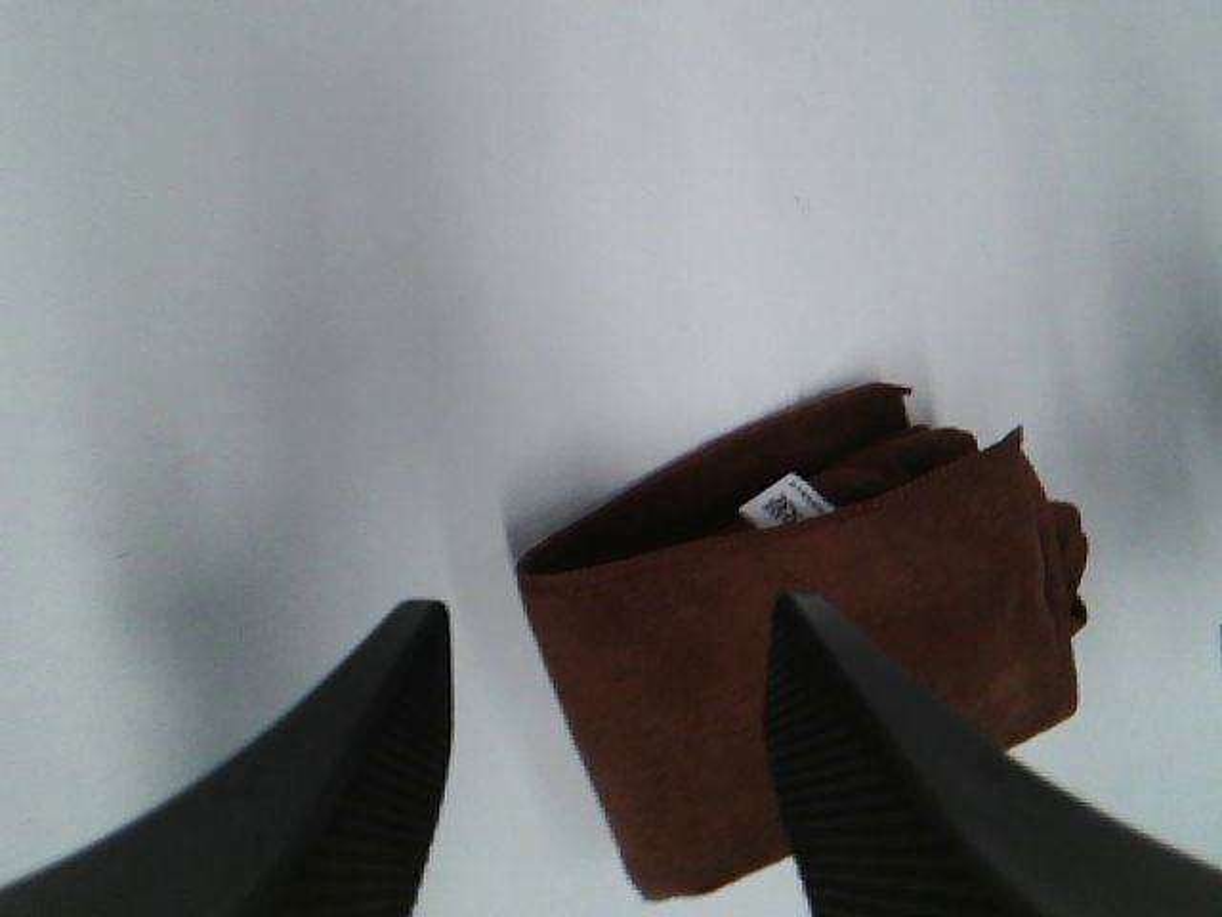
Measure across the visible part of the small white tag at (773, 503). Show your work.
True size ≈ 2.5 cm
Edges: (742, 513), (817, 491)
Apparent size = √((817 − 742)² + (513 − 491)²) = 78 px
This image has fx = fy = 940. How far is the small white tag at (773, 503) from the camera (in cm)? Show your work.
Distance from the camera = focal length × true size ÷ apparent size = 940 × 2.5 ÷ 78 = 30.1 cm
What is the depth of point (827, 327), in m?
0.332
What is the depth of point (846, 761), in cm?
9.2
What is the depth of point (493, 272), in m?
0.290
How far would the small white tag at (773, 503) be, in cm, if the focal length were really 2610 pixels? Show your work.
Distance from the camera = focal length × true size ÷ apparent size = 2610 × 2.5 ÷ 78 = 83.7 cm
